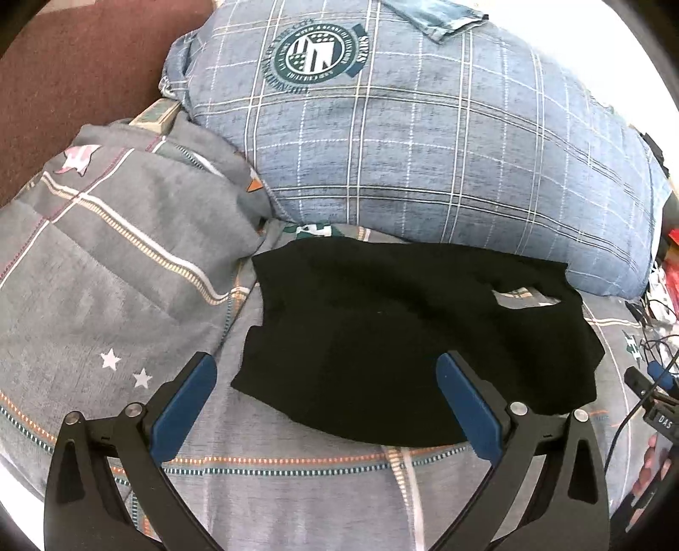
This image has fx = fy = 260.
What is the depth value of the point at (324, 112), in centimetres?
Approx. 31.6 centimetres
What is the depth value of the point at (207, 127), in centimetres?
Approx. 32.7 centimetres
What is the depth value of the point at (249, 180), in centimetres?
Approx. 33.7 centimetres
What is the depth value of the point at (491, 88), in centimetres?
Approx. 26.7 centimetres
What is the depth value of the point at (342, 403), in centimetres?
Approx. 17.3 centimetres
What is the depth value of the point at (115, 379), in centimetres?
Approx. 12.8 centimetres
